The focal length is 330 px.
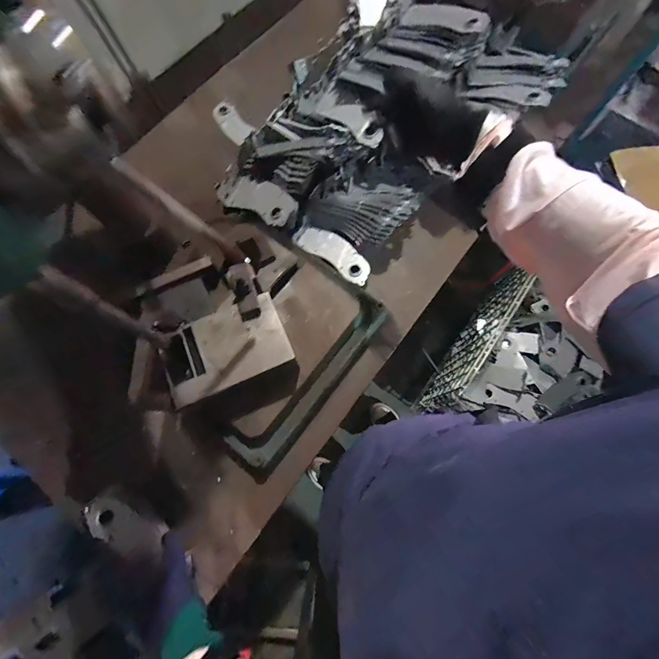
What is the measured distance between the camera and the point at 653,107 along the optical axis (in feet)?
5.052

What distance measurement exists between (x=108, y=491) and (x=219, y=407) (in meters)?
0.196

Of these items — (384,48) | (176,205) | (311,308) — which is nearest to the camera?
(176,205)

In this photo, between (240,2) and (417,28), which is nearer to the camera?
(417,28)

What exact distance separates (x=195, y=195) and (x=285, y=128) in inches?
11.72

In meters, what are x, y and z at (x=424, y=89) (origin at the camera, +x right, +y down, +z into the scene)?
(0.190, -0.481, 0.656)

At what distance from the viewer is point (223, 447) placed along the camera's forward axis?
1.912ft

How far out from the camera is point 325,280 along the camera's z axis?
23.71 inches

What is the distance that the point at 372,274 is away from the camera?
2.284ft

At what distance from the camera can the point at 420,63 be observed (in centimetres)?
63.8

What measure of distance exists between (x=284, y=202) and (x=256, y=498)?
54.6cm

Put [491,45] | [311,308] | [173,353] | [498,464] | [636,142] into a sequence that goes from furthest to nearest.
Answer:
1. [636,142]
2. [491,45]
3. [311,308]
4. [173,353]
5. [498,464]

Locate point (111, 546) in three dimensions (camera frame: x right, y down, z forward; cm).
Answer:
(-32.2, 32.1, 48.4)

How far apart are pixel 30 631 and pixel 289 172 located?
34.67 inches

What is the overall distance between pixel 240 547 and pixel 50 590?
0.350 metres

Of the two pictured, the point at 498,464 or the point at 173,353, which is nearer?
the point at 498,464

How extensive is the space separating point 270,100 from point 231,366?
673 mm

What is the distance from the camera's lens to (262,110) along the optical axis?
791 mm

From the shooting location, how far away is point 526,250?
0.357 m

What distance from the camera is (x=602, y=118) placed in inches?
54.32

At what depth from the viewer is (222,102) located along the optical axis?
810 mm

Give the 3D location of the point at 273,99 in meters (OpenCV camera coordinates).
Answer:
(-0.134, -0.551, 0.785)
